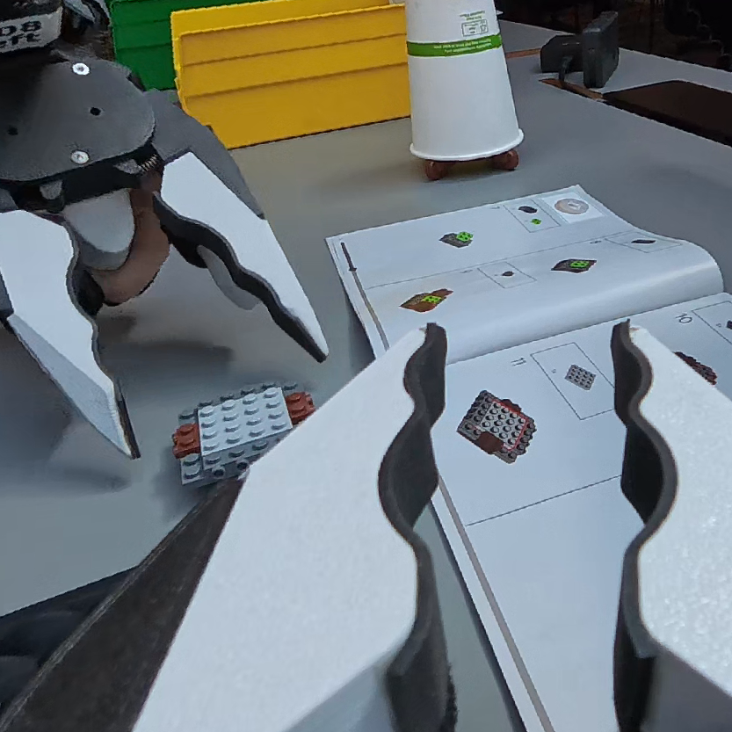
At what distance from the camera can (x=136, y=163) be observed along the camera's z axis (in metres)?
0.33

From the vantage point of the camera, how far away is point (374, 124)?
0.73 meters

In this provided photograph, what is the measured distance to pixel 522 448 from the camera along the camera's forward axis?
260mm

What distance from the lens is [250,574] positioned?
3.32 inches

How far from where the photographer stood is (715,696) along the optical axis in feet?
0.20

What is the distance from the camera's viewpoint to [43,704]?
7.5cm

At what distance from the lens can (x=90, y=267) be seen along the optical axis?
35.5 centimetres

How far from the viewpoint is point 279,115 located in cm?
71.5

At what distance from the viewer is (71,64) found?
0.33 meters
